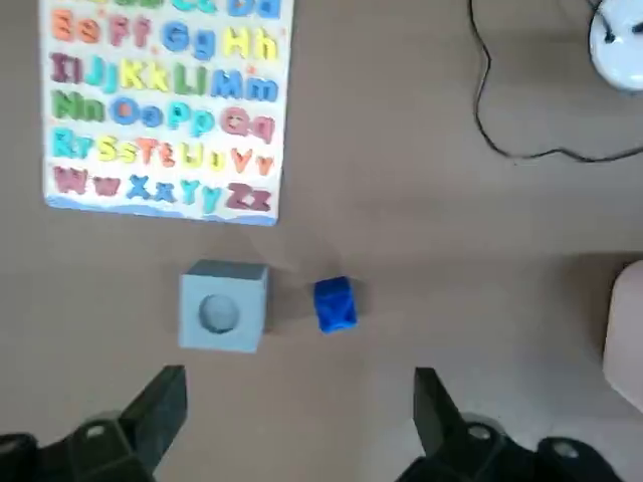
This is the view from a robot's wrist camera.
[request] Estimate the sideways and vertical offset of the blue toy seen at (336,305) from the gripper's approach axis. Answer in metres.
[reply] Right by 0.018m, down by 0.059m.
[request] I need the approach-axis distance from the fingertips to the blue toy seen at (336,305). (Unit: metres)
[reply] Around 0.305m.
